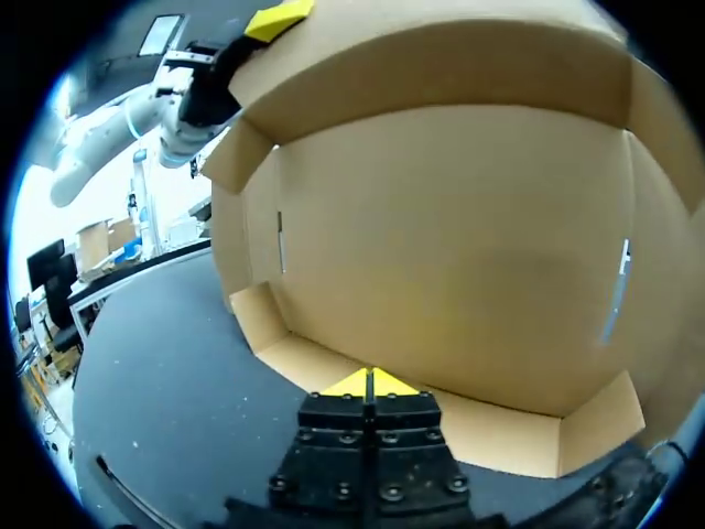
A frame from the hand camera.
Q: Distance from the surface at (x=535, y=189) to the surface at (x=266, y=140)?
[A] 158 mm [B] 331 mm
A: [A] 158 mm
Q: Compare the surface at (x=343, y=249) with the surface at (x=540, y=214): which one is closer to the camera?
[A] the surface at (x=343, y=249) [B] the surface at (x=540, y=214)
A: [B] the surface at (x=540, y=214)
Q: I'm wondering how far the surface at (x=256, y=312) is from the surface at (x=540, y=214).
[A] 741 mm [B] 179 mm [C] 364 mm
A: [B] 179 mm
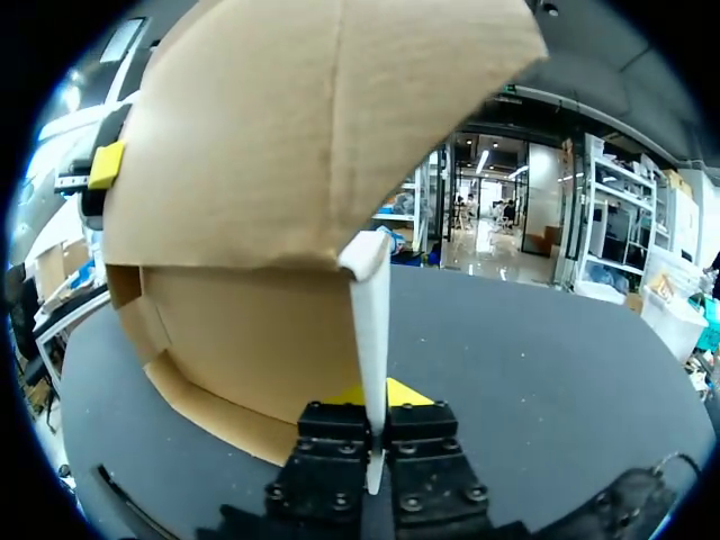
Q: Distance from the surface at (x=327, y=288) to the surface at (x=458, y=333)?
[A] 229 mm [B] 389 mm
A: [A] 229 mm
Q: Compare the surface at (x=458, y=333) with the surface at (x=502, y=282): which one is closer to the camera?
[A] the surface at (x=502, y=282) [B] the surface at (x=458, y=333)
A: [B] the surface at (x=458, y=333)
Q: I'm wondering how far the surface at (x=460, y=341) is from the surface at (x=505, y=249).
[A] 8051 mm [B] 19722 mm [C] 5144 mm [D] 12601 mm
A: [C] 5144 mm
